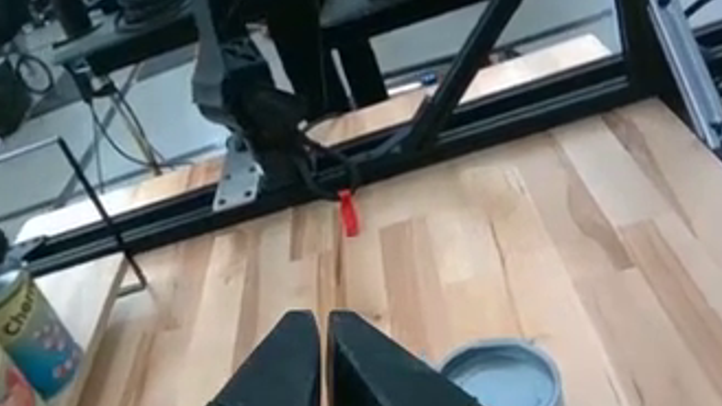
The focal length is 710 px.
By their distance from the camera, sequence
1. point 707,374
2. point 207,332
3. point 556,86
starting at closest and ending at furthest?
1. point 707,374
2. point 207,332
3. point 556,86

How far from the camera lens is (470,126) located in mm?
734

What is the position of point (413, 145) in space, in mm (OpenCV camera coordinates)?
(49, -56, 724)

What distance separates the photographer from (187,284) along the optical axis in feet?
2.251

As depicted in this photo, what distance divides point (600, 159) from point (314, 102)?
0.529 meters

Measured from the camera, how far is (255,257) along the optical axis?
69.2cm

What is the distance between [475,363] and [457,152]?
36.8 cm

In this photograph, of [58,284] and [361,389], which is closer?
[361,389]

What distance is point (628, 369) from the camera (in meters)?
0.458

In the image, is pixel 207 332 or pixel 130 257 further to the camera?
pixel 130 257

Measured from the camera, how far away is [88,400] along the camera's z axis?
58.3 centimetres

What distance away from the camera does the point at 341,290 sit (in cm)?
60.8

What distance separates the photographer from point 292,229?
71.4 centimetres

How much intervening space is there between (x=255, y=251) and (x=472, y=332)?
0.259m

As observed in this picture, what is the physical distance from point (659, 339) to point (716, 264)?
7.8cm

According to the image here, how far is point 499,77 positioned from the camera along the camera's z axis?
32.42 inches

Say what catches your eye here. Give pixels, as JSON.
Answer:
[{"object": "can", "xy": [494, 398]}]

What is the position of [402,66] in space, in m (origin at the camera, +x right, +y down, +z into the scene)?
(0.101, -0.355, 1.901)
